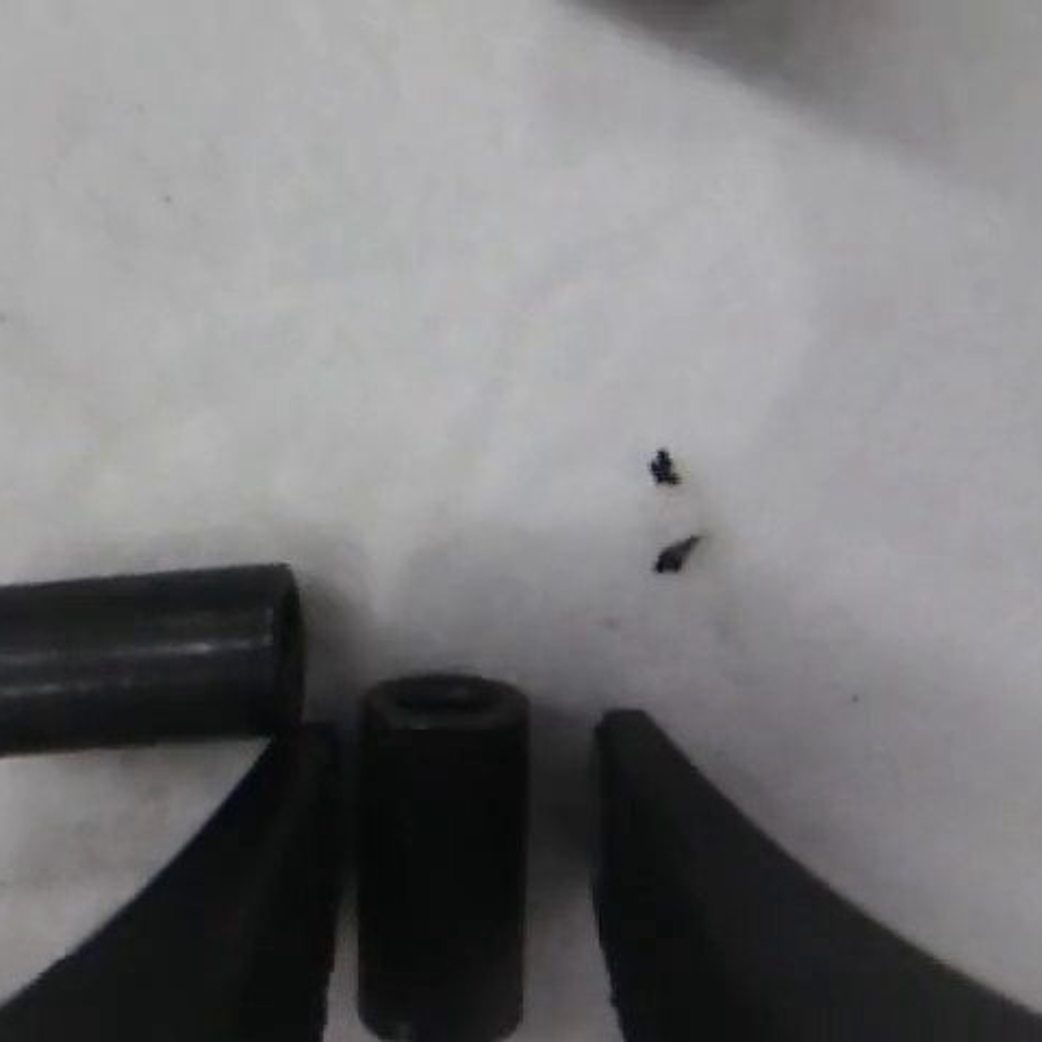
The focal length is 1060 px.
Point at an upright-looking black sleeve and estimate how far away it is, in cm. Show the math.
Position in the image: (441, 845)
Opposite edges: (354, 858), (526, 858)
Apparent size = 526 − 354 = 172 px
Actual size ≈ 1.7 cm
Distance = focal length × actual size ÷ apparent size = 1060 × 1.7 ÷ 172 = 10.5 cm
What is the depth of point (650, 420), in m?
0.117
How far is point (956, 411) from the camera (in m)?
0.117
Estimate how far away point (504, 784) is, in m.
0.106
